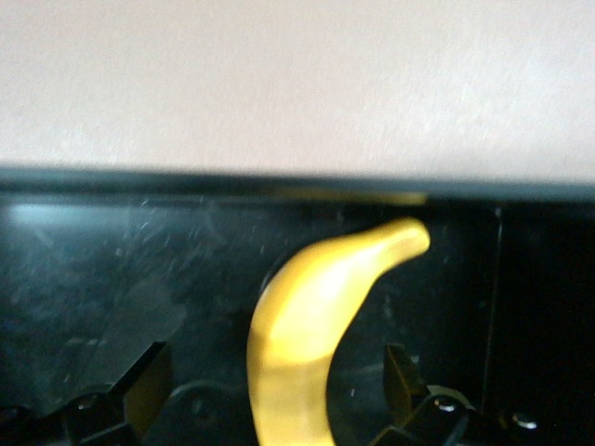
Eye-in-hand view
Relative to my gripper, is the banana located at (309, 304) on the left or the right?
Right
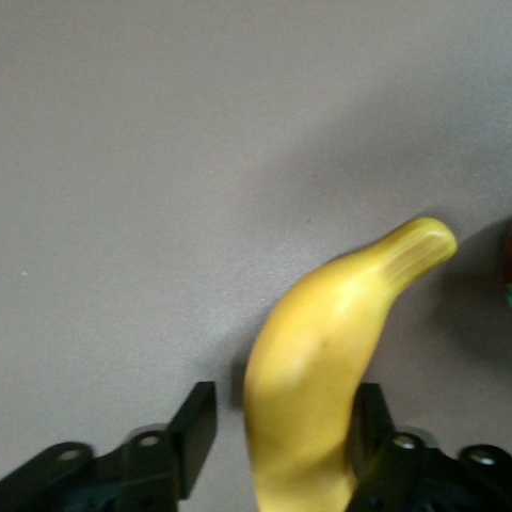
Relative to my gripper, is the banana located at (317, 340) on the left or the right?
Right
